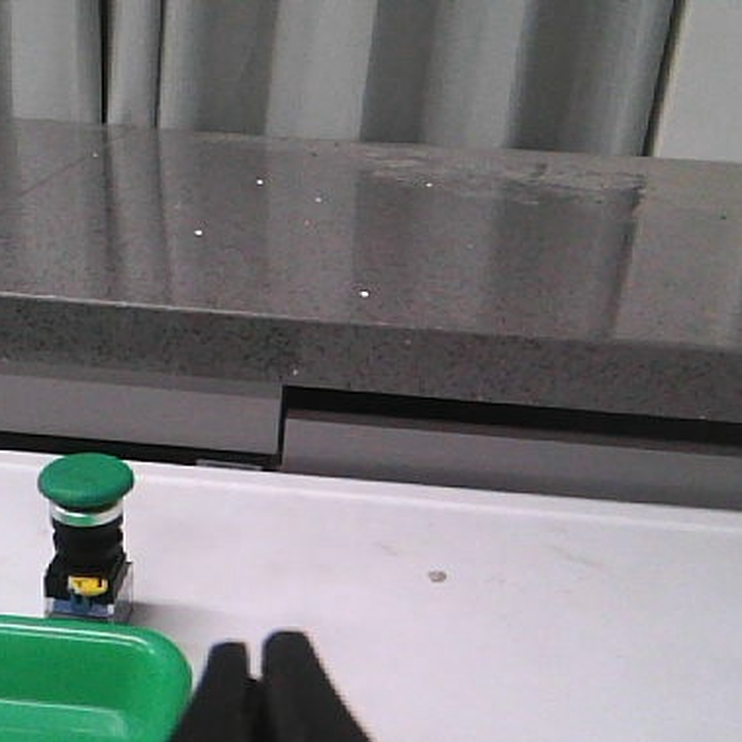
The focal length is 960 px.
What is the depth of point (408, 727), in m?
0.376
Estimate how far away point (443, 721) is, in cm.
37.9
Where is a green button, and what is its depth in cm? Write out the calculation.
Location: (81, 480)
Opposite edges: (40, 487), (131, 474)
Apparent size = √((131 − 40)² + (487 − 474)²) = 92 px
Actual size ≈ 3.6 cm
Distance = focal length × actual size / apparent size = 960 × 3.6 / 92 = 37.6 cm
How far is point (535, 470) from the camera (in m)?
0.548
